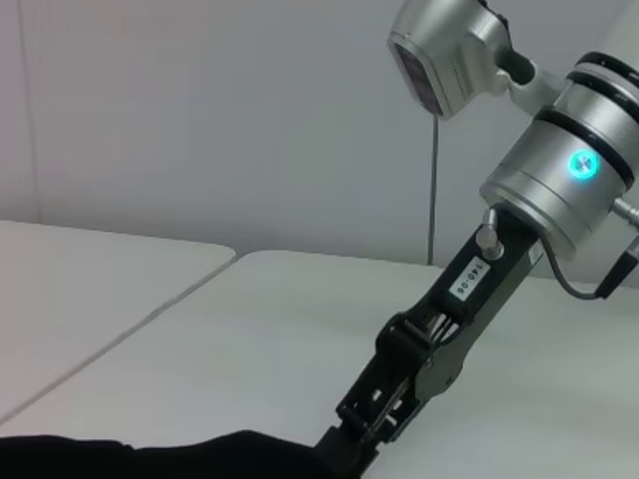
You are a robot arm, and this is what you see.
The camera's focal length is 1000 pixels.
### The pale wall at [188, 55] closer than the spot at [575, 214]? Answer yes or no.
no

